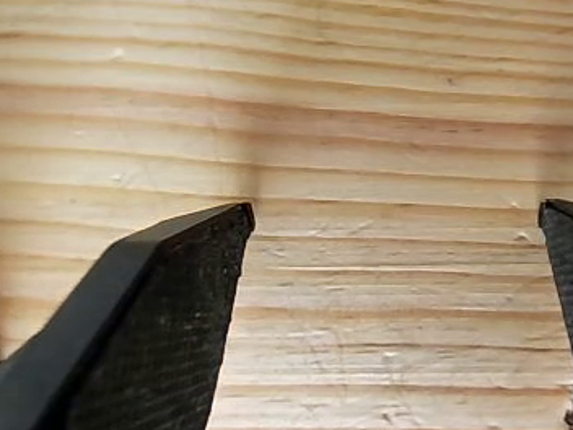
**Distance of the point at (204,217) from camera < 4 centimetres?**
No

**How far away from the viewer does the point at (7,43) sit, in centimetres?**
That's 12.2 centimetres.

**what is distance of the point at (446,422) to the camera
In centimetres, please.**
Looks like 9.7 centimetres.

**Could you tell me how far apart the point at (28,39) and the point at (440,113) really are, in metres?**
I'd say 0.092 metres.

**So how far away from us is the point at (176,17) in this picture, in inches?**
About 4.5 inches.

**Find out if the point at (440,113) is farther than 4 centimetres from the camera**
Yes

